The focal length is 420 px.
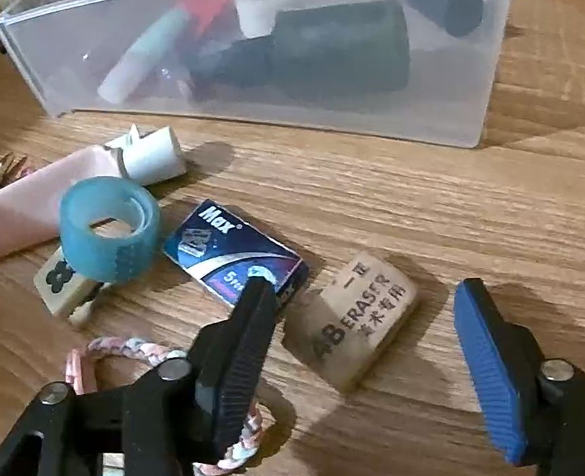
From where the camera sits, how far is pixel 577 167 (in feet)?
0.452

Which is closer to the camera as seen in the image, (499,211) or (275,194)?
(499,211)

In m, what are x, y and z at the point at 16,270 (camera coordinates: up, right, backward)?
(-0.020, -0.135, -0.173)

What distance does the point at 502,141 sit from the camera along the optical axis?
0.153 m

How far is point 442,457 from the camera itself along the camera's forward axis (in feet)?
0.333

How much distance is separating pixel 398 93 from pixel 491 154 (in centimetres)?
4.6

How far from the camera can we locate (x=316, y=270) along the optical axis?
0.466ft

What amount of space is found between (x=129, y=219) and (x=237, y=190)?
0.045m

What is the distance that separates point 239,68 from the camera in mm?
157

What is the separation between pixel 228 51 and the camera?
15.0 cm

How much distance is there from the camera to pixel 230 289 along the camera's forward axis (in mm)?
137

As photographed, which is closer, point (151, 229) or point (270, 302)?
point (270, 302)

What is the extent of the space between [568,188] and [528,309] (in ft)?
0.177

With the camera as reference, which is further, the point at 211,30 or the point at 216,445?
the point at 211,30

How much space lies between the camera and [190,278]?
151mm

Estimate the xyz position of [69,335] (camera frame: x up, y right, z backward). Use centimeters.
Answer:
(-4.0, -8.9, -14.9)

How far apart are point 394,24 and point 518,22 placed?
0.446 feet

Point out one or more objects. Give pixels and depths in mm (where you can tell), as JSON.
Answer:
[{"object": "braided hair tie", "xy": [241, 449]}, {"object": "blue Max box", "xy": [227, 248], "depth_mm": 145}, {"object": "pink tube", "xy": [16, 217], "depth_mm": 167}, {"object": "tan eraser", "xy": [353, 326], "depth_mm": 119}, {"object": "blue tape roll", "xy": [111, 227]}]
